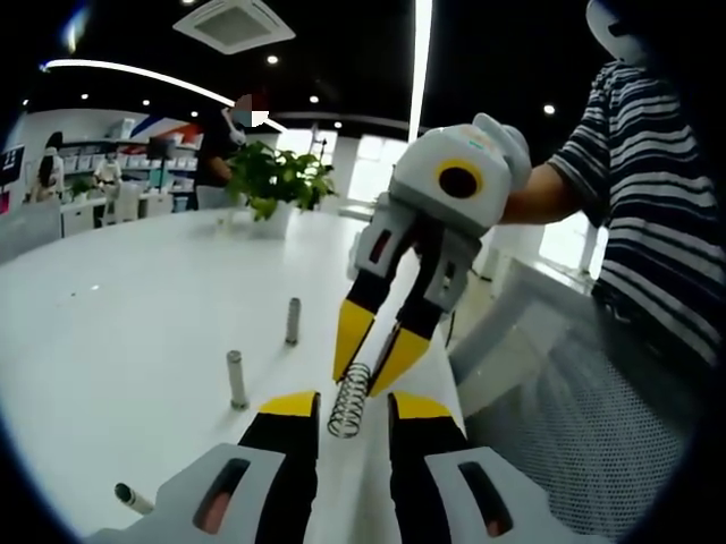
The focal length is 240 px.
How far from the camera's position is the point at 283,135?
445.5cm

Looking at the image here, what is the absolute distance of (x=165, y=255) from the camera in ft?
1.420

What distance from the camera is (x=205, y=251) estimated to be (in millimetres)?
516

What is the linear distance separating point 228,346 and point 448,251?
0.791 feet

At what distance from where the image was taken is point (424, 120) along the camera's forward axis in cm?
345.7

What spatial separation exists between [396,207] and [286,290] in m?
0.296

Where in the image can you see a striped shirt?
(658,204)

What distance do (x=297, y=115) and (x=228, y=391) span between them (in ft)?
16.949

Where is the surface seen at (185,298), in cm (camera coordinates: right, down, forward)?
(-26.3, 2.6, 29.8)

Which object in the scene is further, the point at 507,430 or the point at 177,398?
the point at 507,430

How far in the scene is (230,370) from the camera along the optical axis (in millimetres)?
148

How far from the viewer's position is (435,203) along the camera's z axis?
0.478 feet

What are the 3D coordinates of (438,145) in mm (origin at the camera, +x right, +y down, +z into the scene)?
(44, -74, 111)

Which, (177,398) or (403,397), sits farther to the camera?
(177,398)

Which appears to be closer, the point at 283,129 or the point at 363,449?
the point at 363,449

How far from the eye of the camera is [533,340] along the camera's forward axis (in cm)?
22.6

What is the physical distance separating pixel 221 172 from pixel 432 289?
1.377 m

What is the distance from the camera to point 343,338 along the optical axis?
134mm
